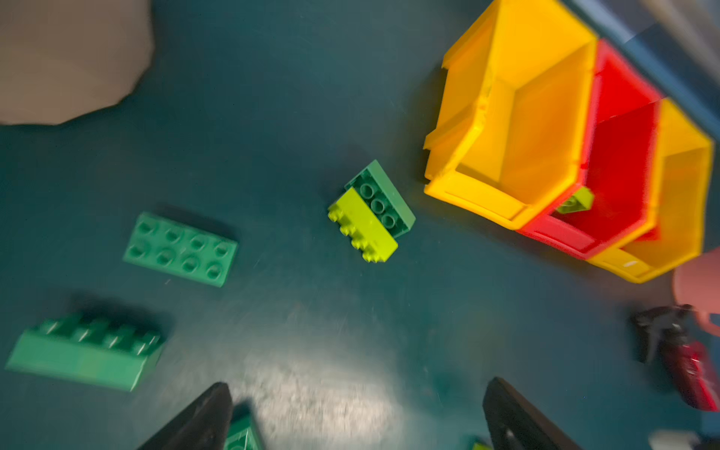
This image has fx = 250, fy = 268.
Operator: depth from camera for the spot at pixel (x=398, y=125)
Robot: 26.2 centimetres
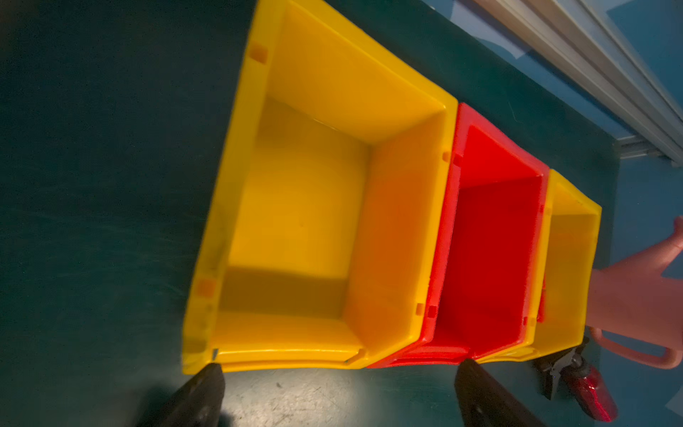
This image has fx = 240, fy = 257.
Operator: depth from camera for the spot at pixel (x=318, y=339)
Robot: 16.2 centimetres
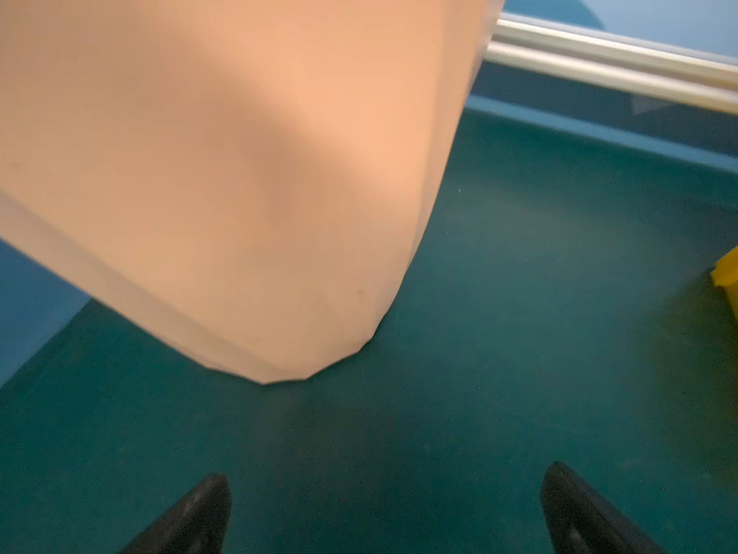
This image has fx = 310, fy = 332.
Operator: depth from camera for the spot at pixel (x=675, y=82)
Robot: 27.7 centimetres
